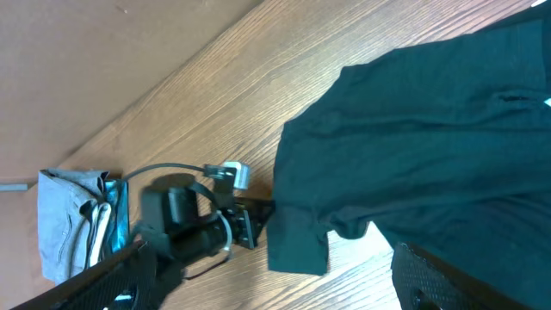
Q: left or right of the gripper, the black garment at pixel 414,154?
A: Right.
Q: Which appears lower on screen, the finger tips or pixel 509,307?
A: Pixel 509,307.
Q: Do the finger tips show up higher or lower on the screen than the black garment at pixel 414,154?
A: Lower.
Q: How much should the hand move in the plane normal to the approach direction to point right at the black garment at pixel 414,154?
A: 8.3 inches right, 4.1 inches down.
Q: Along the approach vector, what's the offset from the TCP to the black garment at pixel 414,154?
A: Around 12.3 inches.
